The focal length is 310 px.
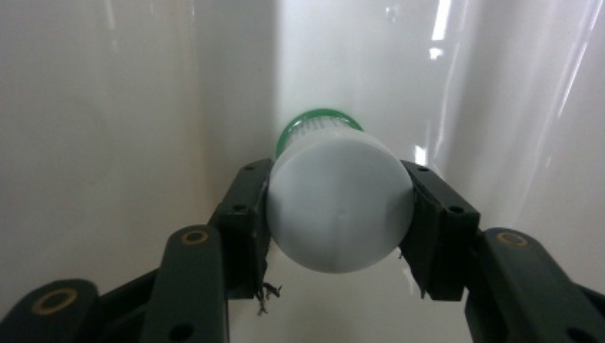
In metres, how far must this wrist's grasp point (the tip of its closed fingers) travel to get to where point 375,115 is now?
0.044

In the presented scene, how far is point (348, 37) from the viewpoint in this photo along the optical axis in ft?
0.400

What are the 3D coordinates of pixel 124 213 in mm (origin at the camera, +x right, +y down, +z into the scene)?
(-87, 21, 152)

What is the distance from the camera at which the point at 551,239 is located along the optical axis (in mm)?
160

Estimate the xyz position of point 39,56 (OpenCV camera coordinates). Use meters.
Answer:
(-0.104, -0.045, 0.122)

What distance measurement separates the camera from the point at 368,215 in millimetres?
81

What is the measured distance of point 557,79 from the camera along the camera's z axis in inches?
5.09

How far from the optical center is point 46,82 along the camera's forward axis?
0.412 ft

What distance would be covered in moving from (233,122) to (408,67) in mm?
77

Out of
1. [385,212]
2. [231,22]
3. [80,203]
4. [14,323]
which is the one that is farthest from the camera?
[80,203]

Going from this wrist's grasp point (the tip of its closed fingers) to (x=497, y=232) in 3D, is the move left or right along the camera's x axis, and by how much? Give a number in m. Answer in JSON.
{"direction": "right", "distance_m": 0.036}

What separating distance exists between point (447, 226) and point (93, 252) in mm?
170

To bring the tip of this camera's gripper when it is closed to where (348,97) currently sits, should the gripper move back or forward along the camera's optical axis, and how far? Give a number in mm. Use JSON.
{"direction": "forward", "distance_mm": 19}

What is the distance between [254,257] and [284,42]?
0.086 metres

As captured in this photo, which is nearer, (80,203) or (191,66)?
(191,66)

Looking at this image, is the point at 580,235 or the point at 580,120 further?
the point at 580,235

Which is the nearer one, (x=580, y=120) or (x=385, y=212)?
(x=385, y=212)

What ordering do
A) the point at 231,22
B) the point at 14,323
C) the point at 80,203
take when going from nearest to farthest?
the point at 14,323, the point at 231,22, the point at 80,203

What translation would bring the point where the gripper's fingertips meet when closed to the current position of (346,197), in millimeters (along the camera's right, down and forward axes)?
(2, 0, -32)

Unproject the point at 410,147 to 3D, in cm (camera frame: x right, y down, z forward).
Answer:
(4.9, -1.1, 14.1)

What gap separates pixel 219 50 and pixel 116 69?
0.043 metres

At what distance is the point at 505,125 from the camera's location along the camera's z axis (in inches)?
5.39

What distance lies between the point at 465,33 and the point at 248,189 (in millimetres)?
106

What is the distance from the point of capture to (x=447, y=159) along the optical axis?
0.143 meters

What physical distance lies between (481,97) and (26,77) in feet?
0.619

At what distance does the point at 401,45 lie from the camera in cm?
12.3

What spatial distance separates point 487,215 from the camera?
155 mm
